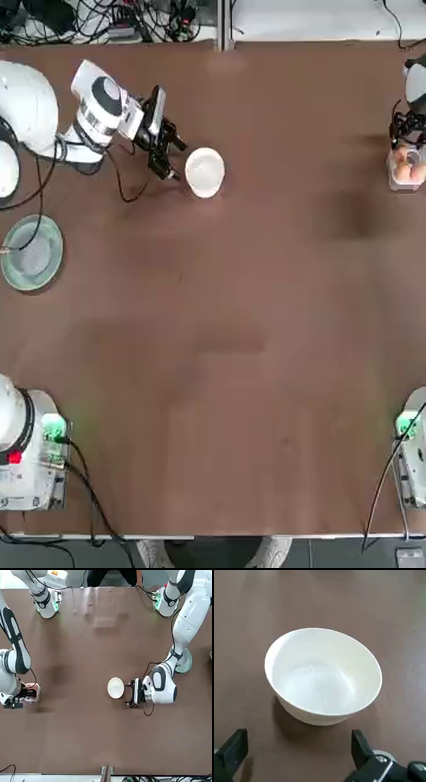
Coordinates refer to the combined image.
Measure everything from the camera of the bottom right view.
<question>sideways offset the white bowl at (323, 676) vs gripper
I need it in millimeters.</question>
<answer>Around 24 millimeters to the right.</answer>
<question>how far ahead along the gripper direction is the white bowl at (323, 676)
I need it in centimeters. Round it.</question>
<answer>Around 8 centimeters to go.</answer>
